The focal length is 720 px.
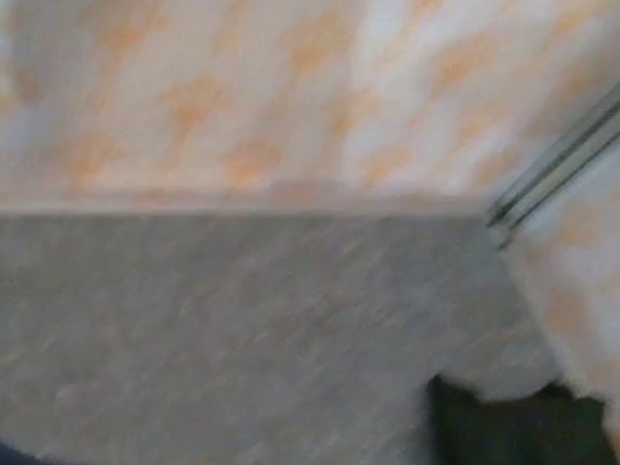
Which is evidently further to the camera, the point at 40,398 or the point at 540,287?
the point at 540,287

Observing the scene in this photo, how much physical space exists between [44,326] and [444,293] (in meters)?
0.372

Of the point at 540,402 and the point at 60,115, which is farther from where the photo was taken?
the point at 540,402

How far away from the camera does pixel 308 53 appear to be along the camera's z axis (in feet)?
1.764

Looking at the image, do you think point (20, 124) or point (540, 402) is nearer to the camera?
point (20, 124)

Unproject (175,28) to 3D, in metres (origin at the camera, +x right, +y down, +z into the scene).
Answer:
(-0.088, -0.132, 0.472)

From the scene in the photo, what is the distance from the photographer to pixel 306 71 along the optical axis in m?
0.553

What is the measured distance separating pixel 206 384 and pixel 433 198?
0.353 m

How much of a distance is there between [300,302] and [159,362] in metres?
0.142

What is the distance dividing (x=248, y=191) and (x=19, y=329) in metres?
0.250

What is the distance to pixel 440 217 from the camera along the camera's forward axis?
0.749 meters

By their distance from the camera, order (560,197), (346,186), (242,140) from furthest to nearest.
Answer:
(560,197), (346,186), (242,140)

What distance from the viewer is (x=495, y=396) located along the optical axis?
25.01 inches

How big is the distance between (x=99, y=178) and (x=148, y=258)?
0.077 meters

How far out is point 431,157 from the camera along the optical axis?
71.3 cm

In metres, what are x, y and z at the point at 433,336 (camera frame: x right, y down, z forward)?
(0.107, 0.093, 0.644)

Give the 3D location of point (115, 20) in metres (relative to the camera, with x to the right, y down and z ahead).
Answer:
(-0.122, -0.132, 0.450)

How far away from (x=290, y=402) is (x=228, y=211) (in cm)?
17.9

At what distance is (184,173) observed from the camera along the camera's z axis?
596mm

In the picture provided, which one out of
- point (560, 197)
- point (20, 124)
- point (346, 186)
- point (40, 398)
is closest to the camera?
point (40, 398)

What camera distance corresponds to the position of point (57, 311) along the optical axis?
0.488 metres

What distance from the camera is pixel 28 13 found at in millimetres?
421

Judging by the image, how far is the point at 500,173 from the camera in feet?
2.590
